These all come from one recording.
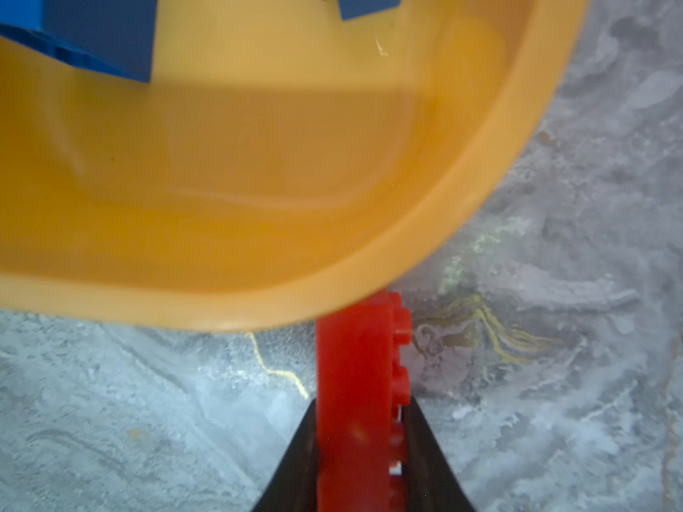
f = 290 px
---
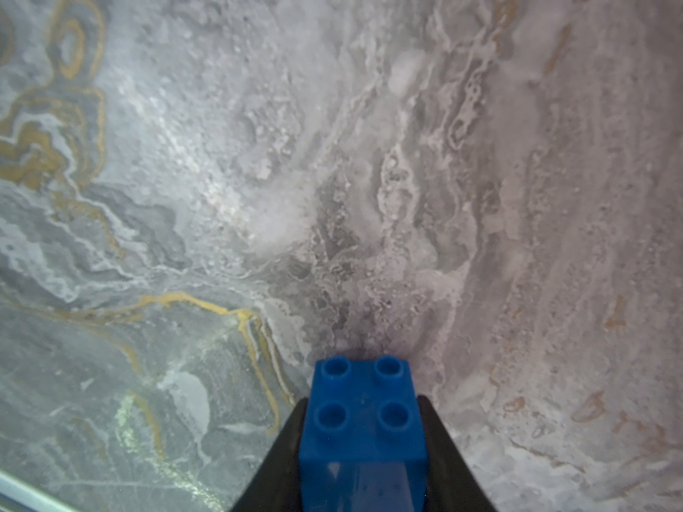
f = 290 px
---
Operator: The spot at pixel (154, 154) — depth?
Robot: The z-distance from the camera to the spot at pixel (154, 154) is 0.07 m.
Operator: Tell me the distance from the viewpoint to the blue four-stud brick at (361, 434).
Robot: The blue four-stud brick at (361, 434) sits 0.07 m from the camera.
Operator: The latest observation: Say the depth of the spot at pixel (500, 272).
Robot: The camera sees the spot at pixel (500, 272) at a depth of 0.09 m.
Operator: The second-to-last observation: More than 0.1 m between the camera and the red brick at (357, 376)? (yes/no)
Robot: no
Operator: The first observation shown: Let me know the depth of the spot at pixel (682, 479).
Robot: The spot at pixel (682, 479) is at a depth of 0.10 m.
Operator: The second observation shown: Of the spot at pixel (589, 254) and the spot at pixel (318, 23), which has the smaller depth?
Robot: Looking at the spot at pixel (589, 254) and the spot at pixel (318, 23), what sits nearer the lens is the spot at pixel (318, 23).
